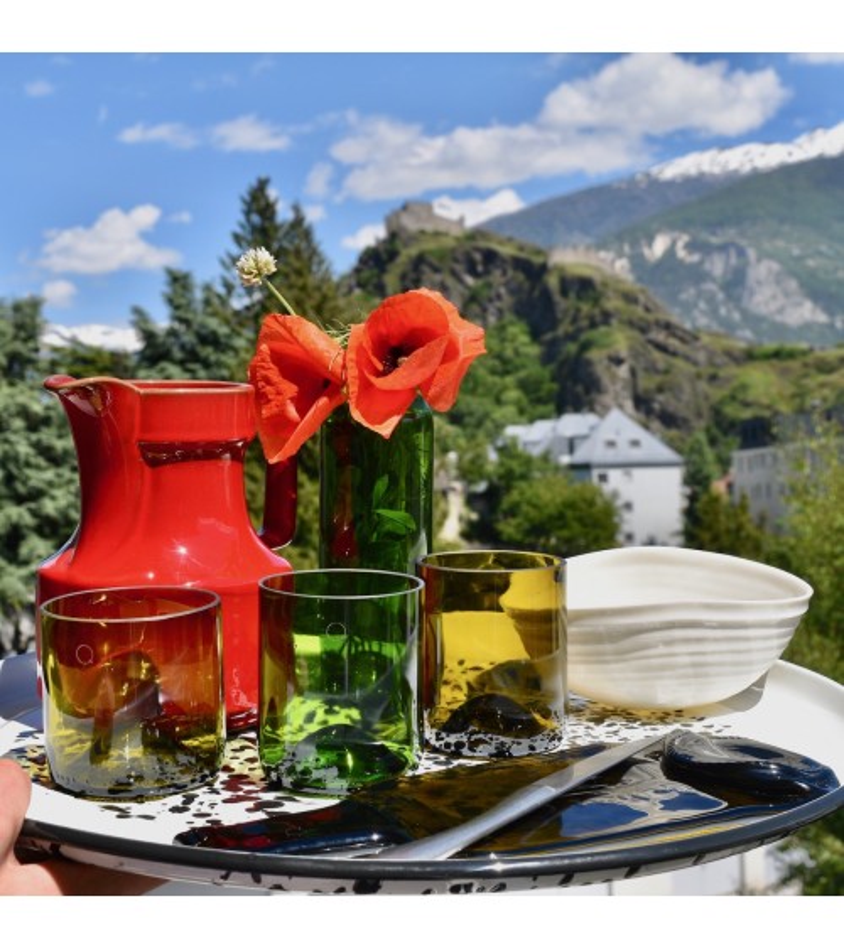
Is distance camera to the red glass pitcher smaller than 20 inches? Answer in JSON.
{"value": false}
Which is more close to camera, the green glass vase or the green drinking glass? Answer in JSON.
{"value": "green drinking glass"}
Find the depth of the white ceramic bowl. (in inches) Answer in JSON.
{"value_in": 37.1}
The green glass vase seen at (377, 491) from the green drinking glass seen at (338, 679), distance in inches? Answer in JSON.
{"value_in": 6.3}
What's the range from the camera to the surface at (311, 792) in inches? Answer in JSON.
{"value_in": 33.3}
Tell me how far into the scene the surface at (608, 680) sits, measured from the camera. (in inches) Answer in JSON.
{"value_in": 38.2}
